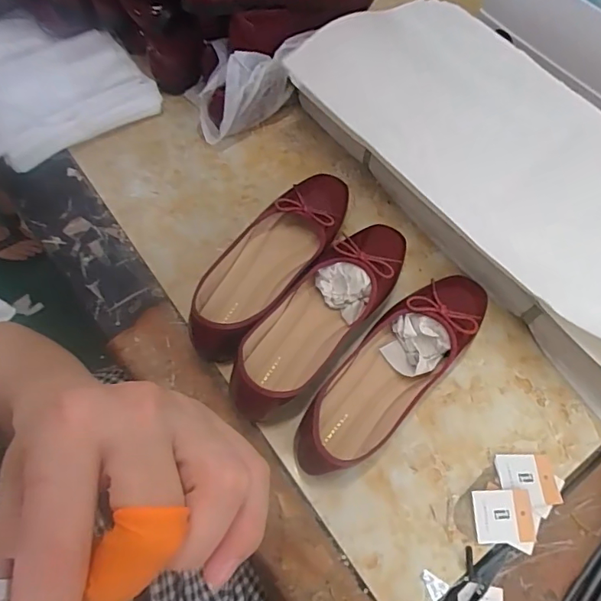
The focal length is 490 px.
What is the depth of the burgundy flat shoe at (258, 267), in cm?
51.9
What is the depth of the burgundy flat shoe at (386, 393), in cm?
47.5
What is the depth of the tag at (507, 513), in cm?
44.0
